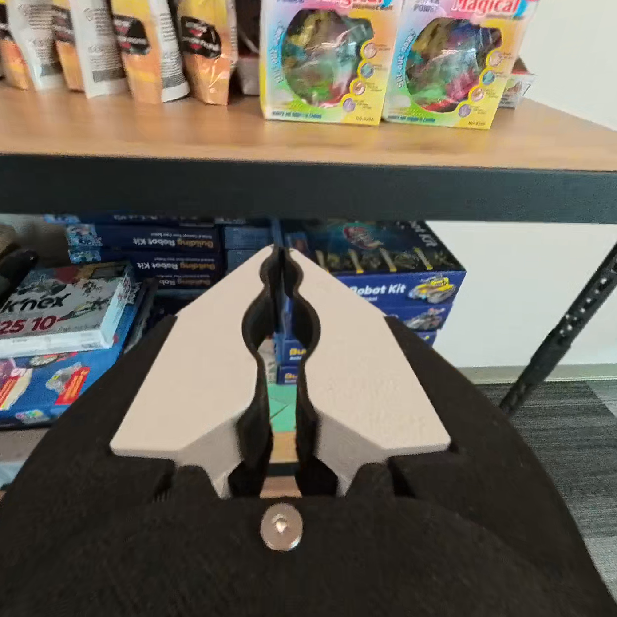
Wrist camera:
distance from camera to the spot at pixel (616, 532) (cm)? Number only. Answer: 128.6
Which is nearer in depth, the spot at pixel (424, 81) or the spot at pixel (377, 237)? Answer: spot at pixel (424, 81)
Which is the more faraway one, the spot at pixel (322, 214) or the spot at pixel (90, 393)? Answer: spot at pixel (322, 214)
